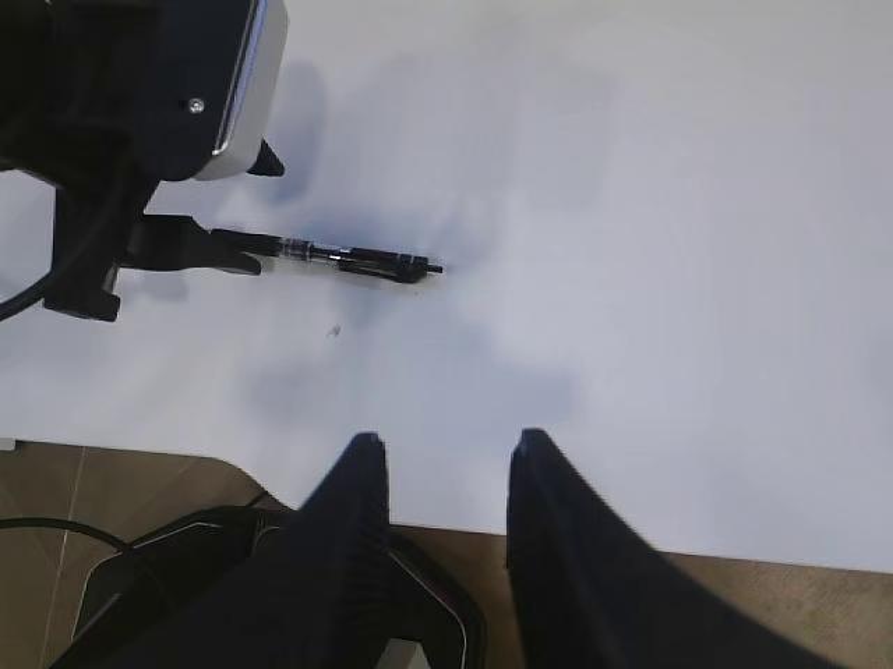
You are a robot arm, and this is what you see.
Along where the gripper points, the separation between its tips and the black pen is 0.250 metres.
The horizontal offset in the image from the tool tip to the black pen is 0.018 metres left.
